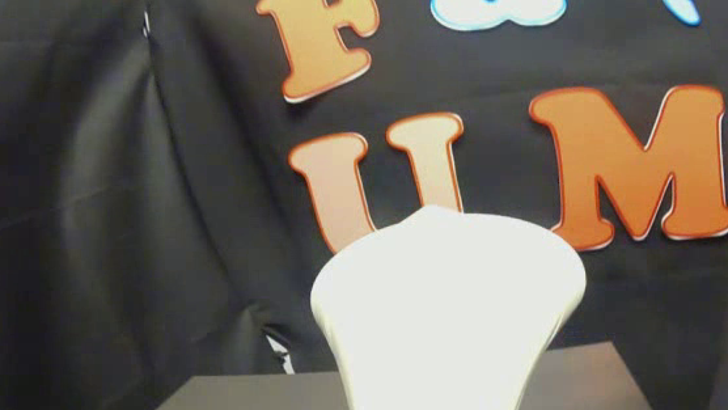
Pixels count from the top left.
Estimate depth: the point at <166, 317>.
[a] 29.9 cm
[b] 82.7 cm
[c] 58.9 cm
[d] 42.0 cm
[b] 82.7 cm
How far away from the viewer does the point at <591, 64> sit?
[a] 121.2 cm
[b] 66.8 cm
[b] 66.8 cm
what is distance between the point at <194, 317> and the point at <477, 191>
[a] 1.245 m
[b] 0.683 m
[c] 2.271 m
[b] 0.683 m
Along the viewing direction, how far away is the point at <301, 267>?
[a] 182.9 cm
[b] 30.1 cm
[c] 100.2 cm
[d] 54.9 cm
[c] 100.2 cm
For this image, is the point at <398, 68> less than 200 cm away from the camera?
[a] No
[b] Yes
[b] Yes
